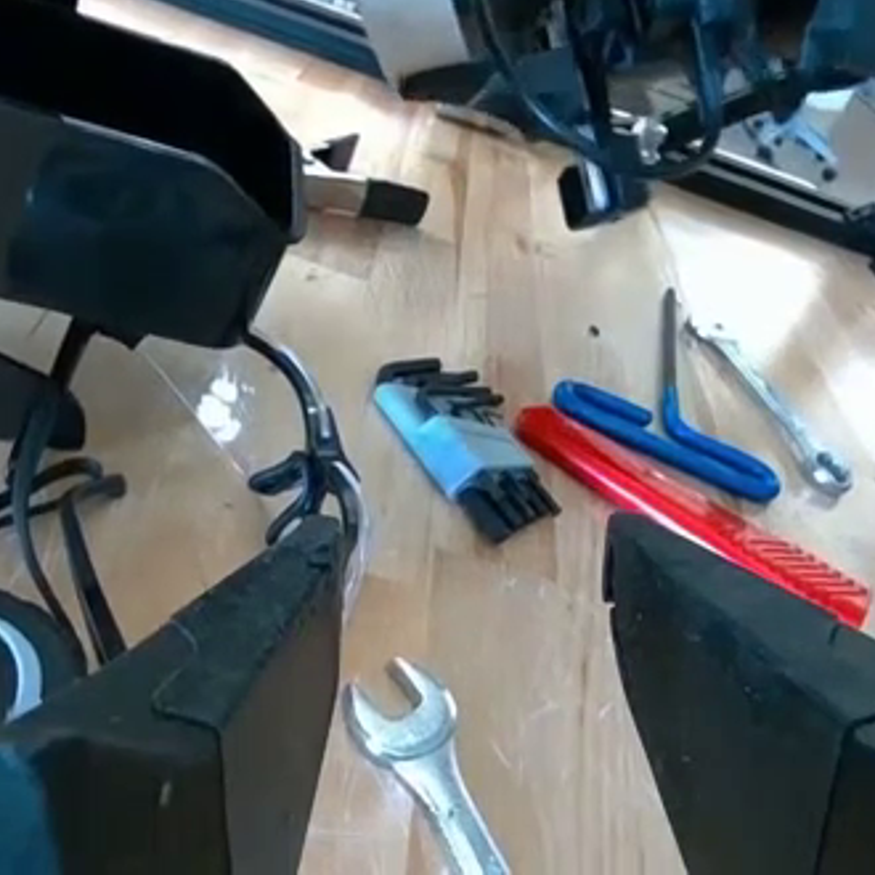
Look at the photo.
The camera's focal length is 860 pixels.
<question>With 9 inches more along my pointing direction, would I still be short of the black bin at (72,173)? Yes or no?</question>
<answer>No.</answer>
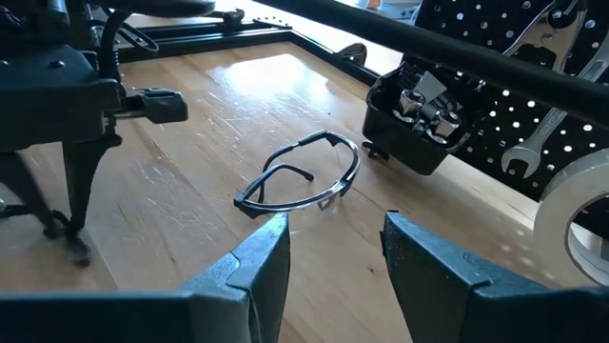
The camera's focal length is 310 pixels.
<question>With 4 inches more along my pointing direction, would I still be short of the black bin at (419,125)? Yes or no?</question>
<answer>Yes.</answer>
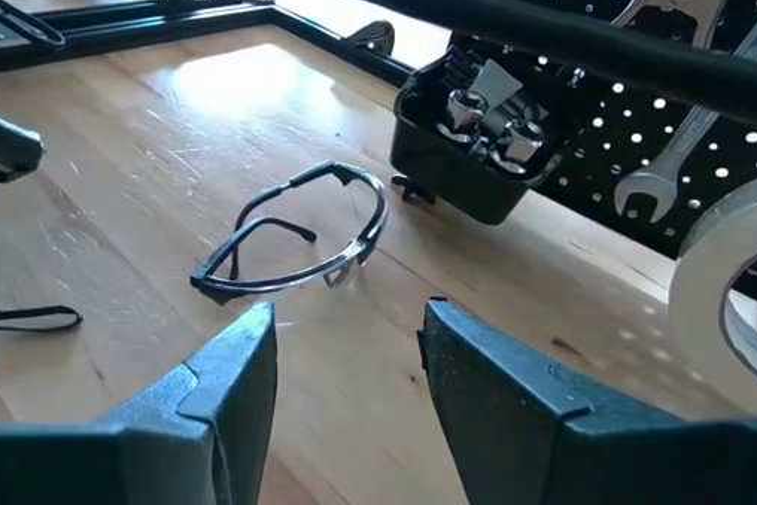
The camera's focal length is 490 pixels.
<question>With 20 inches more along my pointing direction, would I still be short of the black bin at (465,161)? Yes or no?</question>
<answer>No.</answer>
